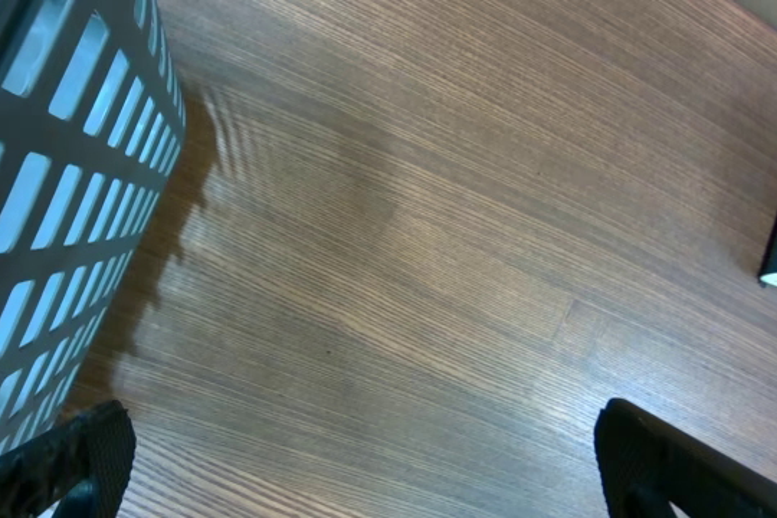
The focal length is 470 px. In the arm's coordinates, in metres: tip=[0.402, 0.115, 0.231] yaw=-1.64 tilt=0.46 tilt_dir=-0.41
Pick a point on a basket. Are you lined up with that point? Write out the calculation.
Basket: pixel (22, 216)
Spot straight below the gripper: (310, 298)
Offset right in the image ≈ -0.081 m
Offset up in the image ≈ 0.043 m
Image right, in the arm's axes = (cos(yaw), sin(yaw)) = (cos(-1.64), sin(-1.64)) = (-0.069, -0.998)
Image up, in the arm's axes = (-sin(yaw), cos(yaw)) = (0.998, -0.069)
Move = offset right × image right + offset up × image up = -0.081 × (-0.069, -0.998) + 0.043 × (0.998, -0.069) = (0.049, 0.078) m
Goal = tip + move = (0.402, 0.115) + (0.049, 0.078) = (0.451, 0.193) m
Distance to move = √(0.049² + 0.078²) = 0.092 m
Lined up (within 0.02 m)? 0.092 ≥ 0.02, so no
